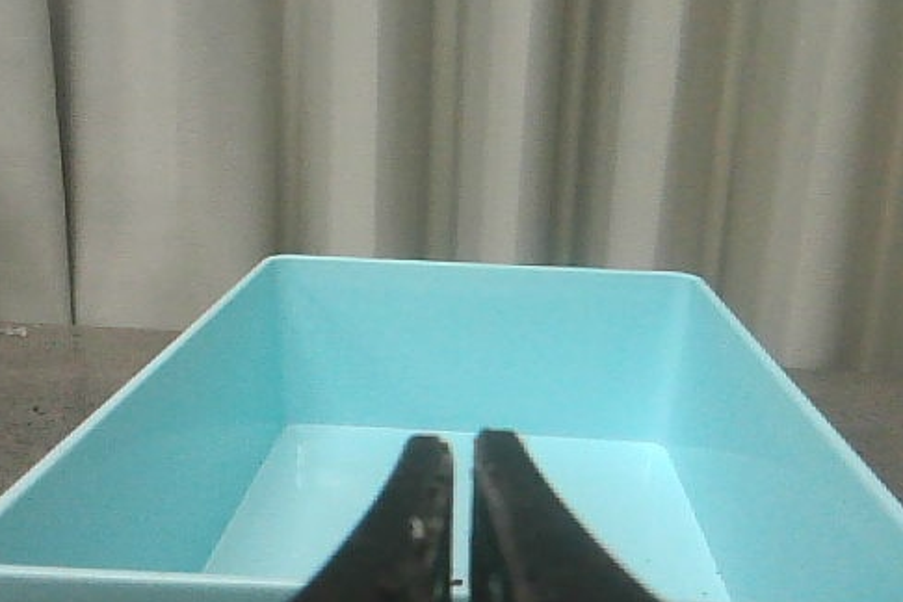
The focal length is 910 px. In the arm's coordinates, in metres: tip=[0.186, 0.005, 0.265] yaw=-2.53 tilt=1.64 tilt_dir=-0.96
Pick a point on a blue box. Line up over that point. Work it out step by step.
Blue box: pixel (205, 491)
Spot straight below the gripper: below the image
Error right in the image: about -0.088 m
Error up in the image: about 0.246 m
Image right, in the arm's axes = (cos(yaw), sin(yaw)) = (cos(-2.53), sin(-2.53)) = (-0.819, -0.574)
Image up, in the arm's axes = (-sin(yaw), cos(yaw)) = (0.574, -0.819)
Move = error right * image right + error up * image up = -0.088 * (-0.819, -0.574) + 0.246 * (0.574, -0.819) = (0.213, -0.151) m
Target = tip + move = (0.186, 0.005) + (0.213, -0.151) = (0.399, -0.146) m
Length of the move = sqrt(0.213^2 + (-0.151)^2) = 0.261 m
Already lined up (within 0.02 m)? 0.261 >= 0.02, so no
